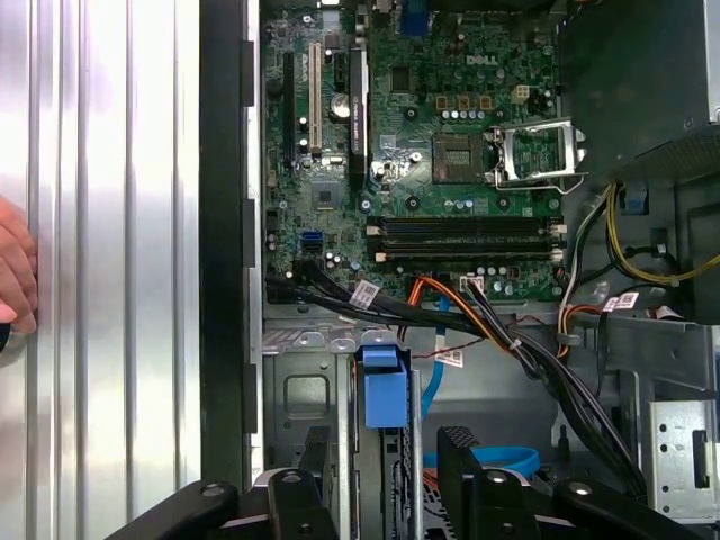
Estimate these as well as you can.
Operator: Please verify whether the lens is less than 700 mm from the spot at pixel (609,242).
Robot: Yes
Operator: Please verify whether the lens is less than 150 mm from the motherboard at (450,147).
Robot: No
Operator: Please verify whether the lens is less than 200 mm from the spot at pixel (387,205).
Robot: No
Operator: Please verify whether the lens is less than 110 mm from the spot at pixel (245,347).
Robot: No
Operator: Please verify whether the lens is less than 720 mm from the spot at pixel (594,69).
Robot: Yes
